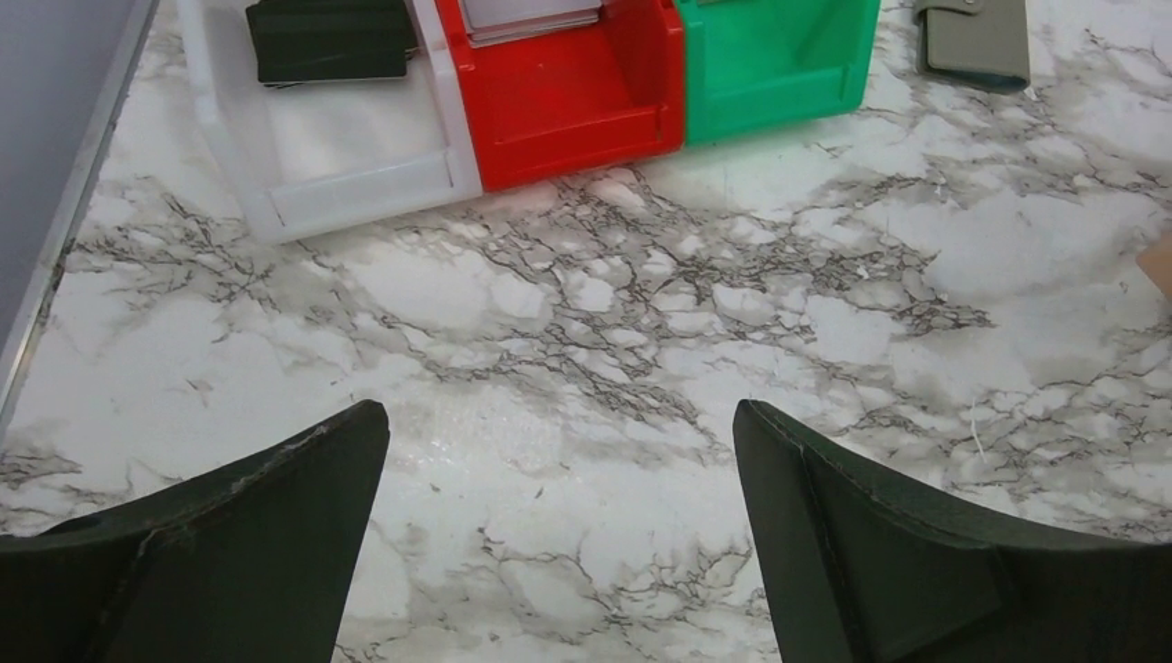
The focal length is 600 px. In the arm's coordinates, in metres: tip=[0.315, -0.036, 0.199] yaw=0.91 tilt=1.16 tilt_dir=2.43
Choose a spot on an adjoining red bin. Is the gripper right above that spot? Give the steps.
Adjoining red bin: at (571, 90)
Spot straight below the gripper: (537, 470)
Gap right in the image ≈ 0.016 m
Gap up in the image ≈ 0.238 m
Image right, in the arm's axes = (cos(yaw), sin(yaw)) = (cos(0.91), sin(0.91)) = (0.614, 0.790)
Image up, in the arm's axes = (-sin(yaw), cos(yaw)) = (-0.790, 0.614)
Move = gap right * image right + gap up * image up = 0.016 * (0.614, 0.790) + 0.238 * (-0.790, 0.614) = (-0.178, 0.159) m
Goal = tip + move = (0.315, -0.036) + (-0.178, 0.159) = (0.137, 0.123) m
Distance to move = sqrt((-0.178)^2 + 0.159^2) = 0.239 m
Lined up (within 0.02 m)? 0.239 >= 0.02, so no
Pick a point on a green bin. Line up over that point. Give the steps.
Green bin: at (778, 51)
Spot straight below the gripper: (537, 470)
Gap right in the image ≈ 0.158 m
Gap up in the image ≈ 0.279 m
Image right, in the arm's axes = (cos(yaw), sin(yaw)) = (cos(0.91), sin(0.91)) = (0.614, 0.790)
Image up, in the arm's axes = (-sin(yaw), cos(yaw)) = (-0.790, 0.614)
Move = gap right * image right + gap up * image up = 0.158 * (0.614, 0.790) + 0.279 * (-0.790, 0.614) = (-0.123, 0.296) m
Goal = tip + move = (0.315, -0.036) + (-0.123, 0.296) = (0.192, 0.260) m
Distance to move = sqrt((-0.123)^2 + 0.296^2) = 0.321 m
Already lined up (within 0.02 m)? 0.321 >= 0.02, so no
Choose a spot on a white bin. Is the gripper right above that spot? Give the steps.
White bin: at (339, 155)
Spot straight below the gripper: (537, 470)
Gap right in the image ≈ -0.124 m
Gap up in the image ≈ 0.185 m
Image right, in the arm's axes = (cos(yaw), sin(yaw)) = (cos(0.91), sin(0.91)) = (0.614, 0.790)
Image up, in the arm's axes = (-sin(yaw), cos(yaw)) = (-0.790, 0.614)
Move = gap right * image right + gap up * image up = -0.124 * (0.614, 0.790) + 0.185 * (-0.790, 0.614) = (-0.222, 0.016) m
Goal = tip + move = (0.315, -0.036) + (-0.222, 0.016) = (0.093, -0.020) m
Distance to move = sqrt((-0.222)^2 + 0.016^2) = 0.223 m
Lined up (within 0.02 m)? 0.223 >= 0.02, so no
